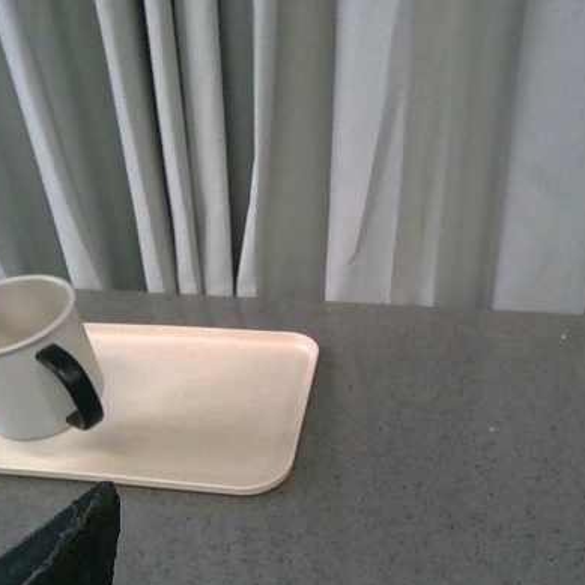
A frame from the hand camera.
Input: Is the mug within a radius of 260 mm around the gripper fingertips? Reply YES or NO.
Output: NO.
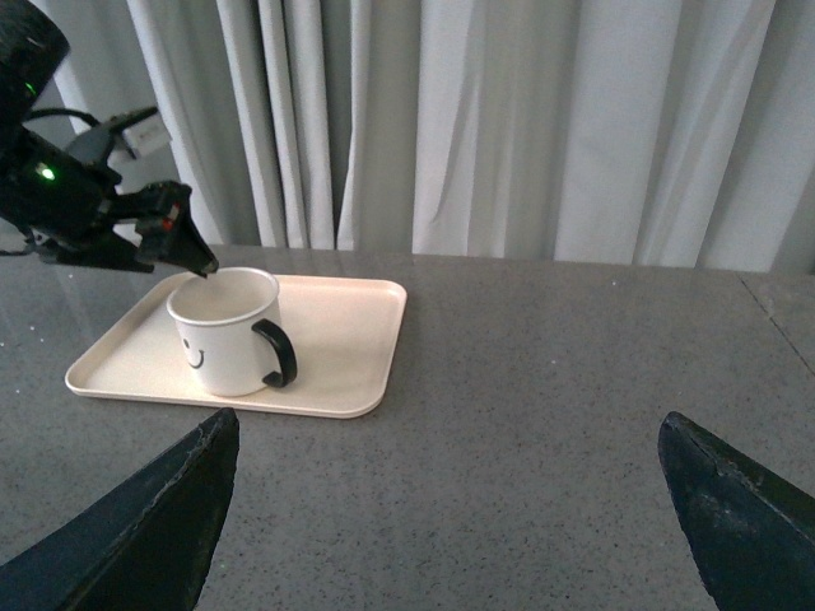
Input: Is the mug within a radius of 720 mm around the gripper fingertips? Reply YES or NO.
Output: YES.
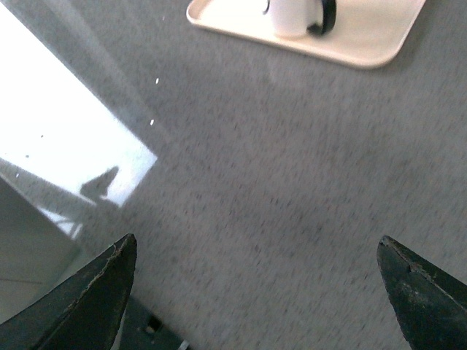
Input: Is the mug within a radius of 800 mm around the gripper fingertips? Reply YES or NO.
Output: YES.
